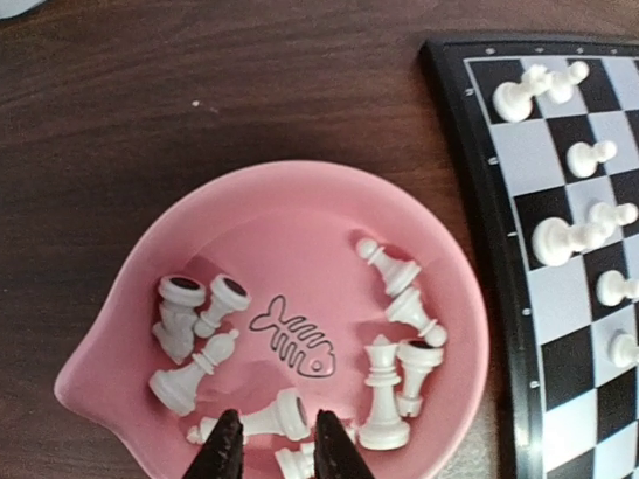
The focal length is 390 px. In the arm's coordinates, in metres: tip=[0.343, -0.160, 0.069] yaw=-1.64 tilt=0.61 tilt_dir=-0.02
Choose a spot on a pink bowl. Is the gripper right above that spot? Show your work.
Pink bowl: pixel (279, 224)
Spot straight below the gripper: (283, 392)
Error right in the picture ≈ -0.001 m
Error up in the picture ≈ 0.062 m
Picture right, in the arm's axes = (cos(yaw), sin(yaw)) = (cos(-1.64), sin(-1.64)) = (-0.069, -0.998)
Picture up, in the arm's axes = (-sin(yaw), cos(yaw)) = (0.998, -0.069)
Move = error right · picture right + error up · picture up = -0.001 · (-0.069, -0.998) + 0.062 · (0.998, -0.069) = (0.062, -0.003) m
Goal = tip + move = (0.343, -0.160) + (0.062, -0.003) = (0.405, -0.163) m
Length of the move = √(0.062² + (-0.003)²) = 0.062 m
Lined up (within 0.02 m)? 0.062 ≥ 0.02, so no
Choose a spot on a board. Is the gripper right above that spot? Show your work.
Board: pixel (572, 437)
Spot straight below the gripper: (283, 392)
Error right in the picture ≈ 0.134 m
Error up in the picture ≈ -0.037 m
Picture right, in the arm's axes = (cos(yaw), sin(yaw)) = (cos(-1.64), sin(-1.64)) = (-0.069, -0.998)
Picture up, in the arm's axes = (-sin(yaw), cos(yaw)) = (0.998, -0.069)
Move = error right · picture right + error up · picture up = 0.134 · (-0.069, -0.998) + (-0.037) · (0.998, -0.069) = (-0.046, -0.131) m
Goal = tip + move = (0.343, -0.160) + (-0.046, -0.131) = (0.297, -0.291) m
Length of the move = √((-0.046)² + (-0.131)²) = 0.139 m
Lined up (within 0.02 m)? 0.139 ≥ 0.02, so no
